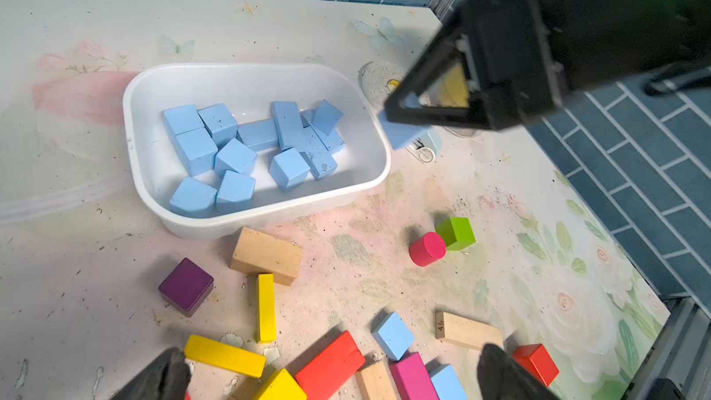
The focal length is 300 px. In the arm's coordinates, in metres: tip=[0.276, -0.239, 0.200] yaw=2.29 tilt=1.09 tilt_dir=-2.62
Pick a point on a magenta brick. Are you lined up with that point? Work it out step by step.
Magenta brick: pixel (417, 393)
Spot straight below the gripper: (253, 374)
Error right in the image ≈ 0.147 m
Error up in the image ≈ -0.013 m
Image right, in the arm's axes = (cos(yaw), sin(yaw)) = (cos(2.29), sin(2.29)) = (-0.659, 0.752)
Image up, in the arm's axes = (-sin(yaw), cos(yaw)) = (-0.752, -0.659)
Move = error right × image right + error up × image up = 0.147 × (-0.659, 0.752) + (-0.013) × (-0.752, -0.659) = (-0.087, 0.119) m
New position = tip + move = (0.276, -0.239) + (-0.087, 0.119) = (0.189, -0.120) m
Distance to move = √((-0.087)² + 0.119²) = 0.147 m
Lined up (within 0.02 m)? 0.147 ≥ 0.02, so no
